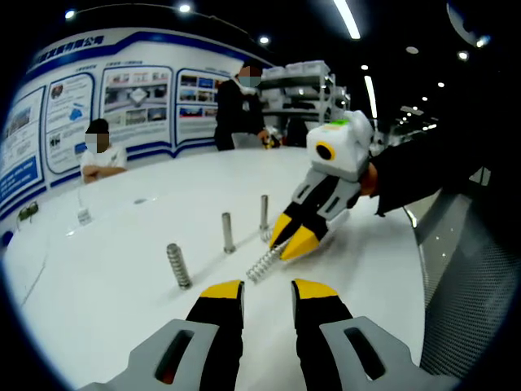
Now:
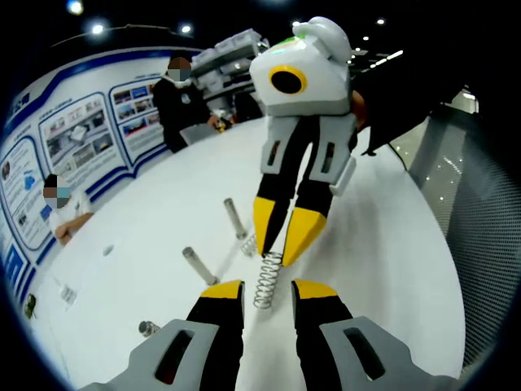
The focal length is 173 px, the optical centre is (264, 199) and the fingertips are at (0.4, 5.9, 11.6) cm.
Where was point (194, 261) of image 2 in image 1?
[226, 224]
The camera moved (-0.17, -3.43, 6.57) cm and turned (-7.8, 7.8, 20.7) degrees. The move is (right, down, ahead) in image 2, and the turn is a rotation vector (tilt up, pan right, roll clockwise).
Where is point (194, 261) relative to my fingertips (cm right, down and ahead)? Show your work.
Match in image 1: (226, 224)
Lens distortion: too large to triangulate
Estimated depth ≈ 14.4 cm
Right of the camera ≈ -6.5 cm
Down from the camera ≈ 5.8 cm
From the fingertips = (right, down, depth) − fingertips = (-6.5, 5.8, 14.4) − (0.4, 5.9, 11.6) = (-6.9, -0.1, 2.8) cm
Would closing now pinch that exact spot? no
